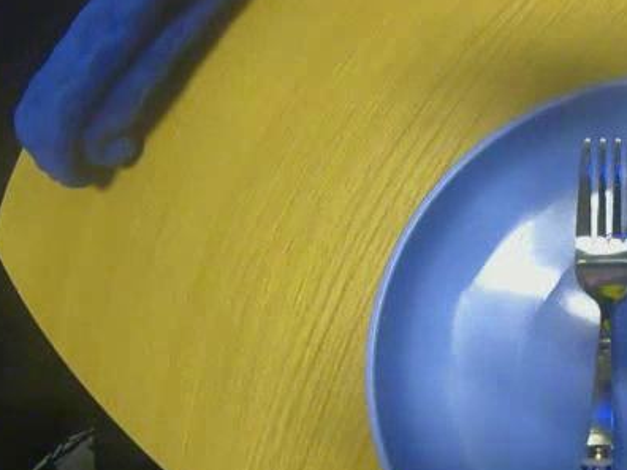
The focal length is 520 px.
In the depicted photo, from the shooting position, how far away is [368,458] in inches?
7.19

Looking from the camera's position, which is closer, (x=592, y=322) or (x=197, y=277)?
(x=592, y=322)

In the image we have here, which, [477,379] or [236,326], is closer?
[477,379]

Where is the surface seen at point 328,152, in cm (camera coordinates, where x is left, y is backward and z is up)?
(-0.4, -21.4, 3.8)

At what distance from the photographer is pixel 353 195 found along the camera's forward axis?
203 millimetres

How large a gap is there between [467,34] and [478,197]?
0.317 feet

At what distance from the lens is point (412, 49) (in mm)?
205

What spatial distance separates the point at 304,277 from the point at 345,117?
74mm

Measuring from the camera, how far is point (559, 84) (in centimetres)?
16.7

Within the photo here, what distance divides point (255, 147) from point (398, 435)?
0.158 meters

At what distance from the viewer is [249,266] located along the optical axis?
0.745 ft

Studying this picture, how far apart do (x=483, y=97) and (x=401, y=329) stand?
102 millimetres

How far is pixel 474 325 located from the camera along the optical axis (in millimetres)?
151

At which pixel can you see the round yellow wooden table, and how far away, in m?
(333, 197), 0.208 m

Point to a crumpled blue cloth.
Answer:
(127, 56)

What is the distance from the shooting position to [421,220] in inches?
5.51

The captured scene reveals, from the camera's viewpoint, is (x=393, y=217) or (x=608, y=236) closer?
(x=608, y=236)

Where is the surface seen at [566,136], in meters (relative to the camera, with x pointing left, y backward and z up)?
(-0.066, -0.133, 0.034)

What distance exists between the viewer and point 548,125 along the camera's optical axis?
0.131 metres
